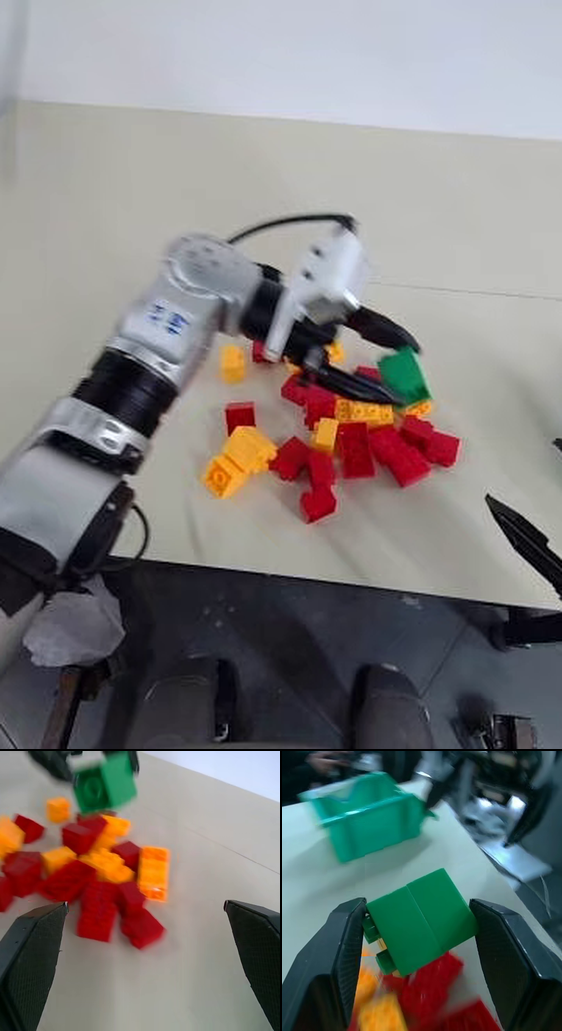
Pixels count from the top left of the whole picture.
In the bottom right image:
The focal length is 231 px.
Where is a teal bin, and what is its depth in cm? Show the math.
Location: (368, 815)
Endpoints: (324, 827), (417, 798)
Size in the image = √((417 − 324)² + (827 − 798)²) = 97 px
True size ≈ 13.7 cm
Depth = focal length × true size / size in the image = 231 × 13.7 / 97 = 32.6 cm
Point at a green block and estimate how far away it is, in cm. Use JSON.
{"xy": [420, 920], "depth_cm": 9.6}
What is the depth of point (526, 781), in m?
0.21
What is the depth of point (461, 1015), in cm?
17.8
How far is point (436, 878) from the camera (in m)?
0.10
